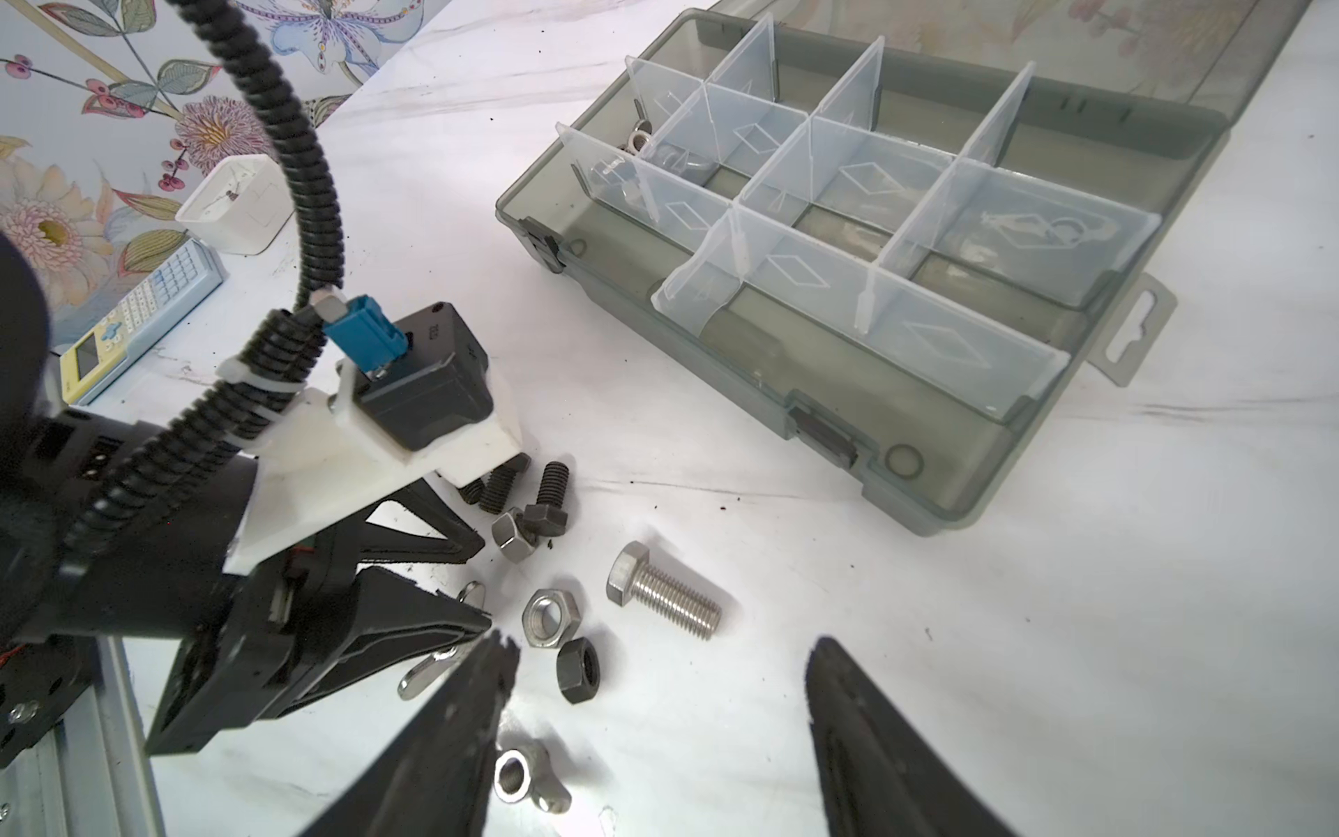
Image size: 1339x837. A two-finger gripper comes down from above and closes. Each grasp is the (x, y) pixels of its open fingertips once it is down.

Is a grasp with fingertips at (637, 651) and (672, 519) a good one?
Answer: Yes

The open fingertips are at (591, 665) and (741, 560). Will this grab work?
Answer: No

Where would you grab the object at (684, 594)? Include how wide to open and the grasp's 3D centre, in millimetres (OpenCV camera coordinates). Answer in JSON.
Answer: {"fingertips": [[654, 642], [686, 555]], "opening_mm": 38, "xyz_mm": [8, 86, 213]}

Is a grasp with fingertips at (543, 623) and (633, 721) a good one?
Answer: No

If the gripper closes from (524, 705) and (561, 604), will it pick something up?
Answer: No

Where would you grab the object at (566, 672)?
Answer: [[556, 722], [614, 623]]

